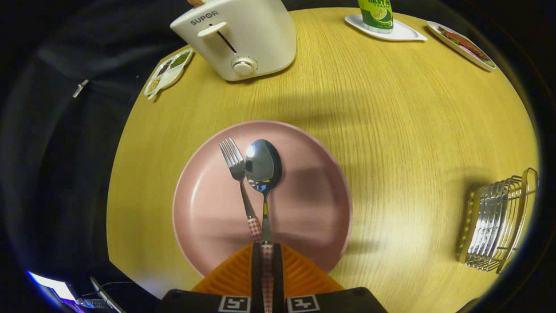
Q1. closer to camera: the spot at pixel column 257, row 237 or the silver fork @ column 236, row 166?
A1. spot at pixel column 257, row 237

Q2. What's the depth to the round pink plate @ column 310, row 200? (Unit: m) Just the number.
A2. 0.169

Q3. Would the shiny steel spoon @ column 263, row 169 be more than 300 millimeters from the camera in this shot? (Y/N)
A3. N

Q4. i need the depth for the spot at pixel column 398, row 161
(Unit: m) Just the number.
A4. 0.163

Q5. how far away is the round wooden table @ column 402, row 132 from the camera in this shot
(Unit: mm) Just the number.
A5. 172

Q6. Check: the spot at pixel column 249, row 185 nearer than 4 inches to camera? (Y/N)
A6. N

